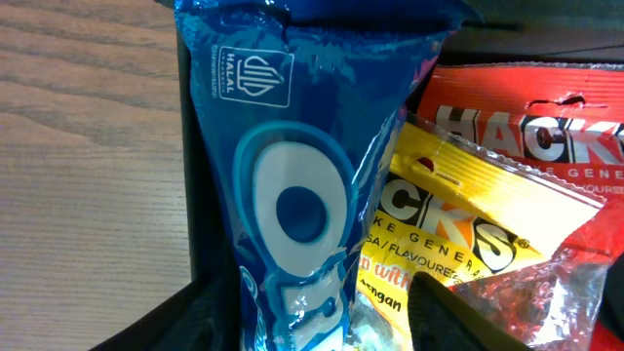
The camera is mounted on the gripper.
(1) Coming at the crinkled yellow packet seen at column 478, row 215 from the side opposite the gripper: is that from the left or right in the image?
Solution: right
(2) For someone standing across from the camera and looking straight back at it, is the glossy blue packet seen at column 308, row 67 to the right or left of the crinkled yellow packet seen at column 478, row 215?
Solution: right
(3) To make 'the crinkled yellow packet seen at column 478, row 215 is ___ the camera than the glossy blue packet seen at column 308, row 67' true, which would you put in the blank, closer to or farther from?
Solution: farther from
